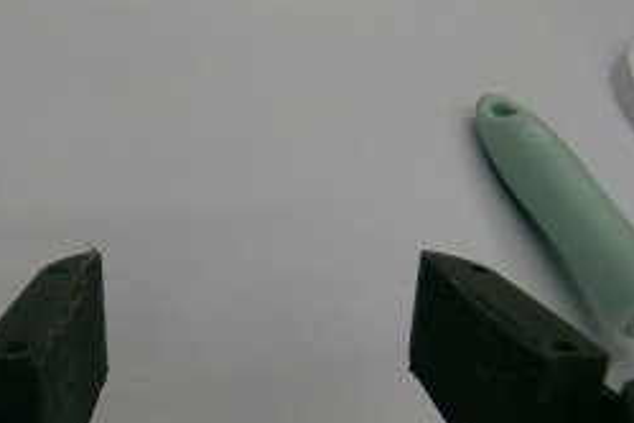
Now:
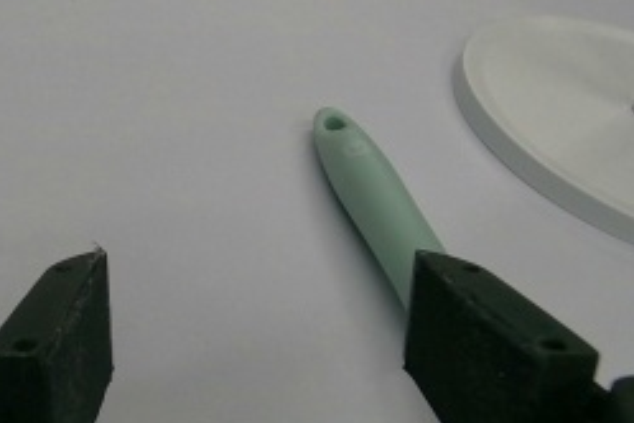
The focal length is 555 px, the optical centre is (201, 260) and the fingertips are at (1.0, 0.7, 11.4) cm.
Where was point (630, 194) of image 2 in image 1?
out of view
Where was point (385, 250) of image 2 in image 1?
[563, 235]
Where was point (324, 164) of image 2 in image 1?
[489, 150]
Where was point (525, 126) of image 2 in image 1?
out of view
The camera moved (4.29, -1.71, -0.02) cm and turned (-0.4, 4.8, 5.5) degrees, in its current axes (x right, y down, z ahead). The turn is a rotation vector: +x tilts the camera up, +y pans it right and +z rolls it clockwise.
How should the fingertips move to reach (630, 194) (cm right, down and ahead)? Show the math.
Same point in image 1: out of view, so can't triangulate
Depth ≈ 25.3 cm
Right of the camera ≈ 19.8 cm
Down from the camera ≈ -3.0 cm
From the fingertips = (right, down, depth) − fingertips = (19.8, -3.0, 25.3) − (1.0, 0.7, 11.4) = (18.8, -3.7, 13.9) cm
Between the fingers? no
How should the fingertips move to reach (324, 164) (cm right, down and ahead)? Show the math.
Same point in image 1: (489, 150)
Lens distortion: small
With the camera's turn undone = (489, 150) rotated by (0.4, -4.8, -5.5) degrees = (421, 126)
Disparity in x = 421 − 324 = 97 px
Pixels from centre = 421 − 201 = 220 px
Depth = (focal length × move right − pixels from centre × move ahead) ÷ disparity = (555 × 4.29 − 220 × (-0.02)) ÷ 97 = (2380.95 − (-4.4)) ÷ 97 = 2385.35 ÷ 97 = 24.6 cm
Right of the camera = (x − centre x) × depth ÷ focal length = (324 − 201) × 24.6 ÷ 555 = 5.5 cm
Down from the camera = (y − centre y) × depth ÷ focal length = (164 − 260) × 24.6 ÷ 555 = -4.3 cm
From the fingertips = (right, down, depth) − fingertips = (5.5, -4.3, 24.6) − (1.0, 0.7, 11.4) = (4.5, -5.0, 13.2) cm
Between the fingers? no
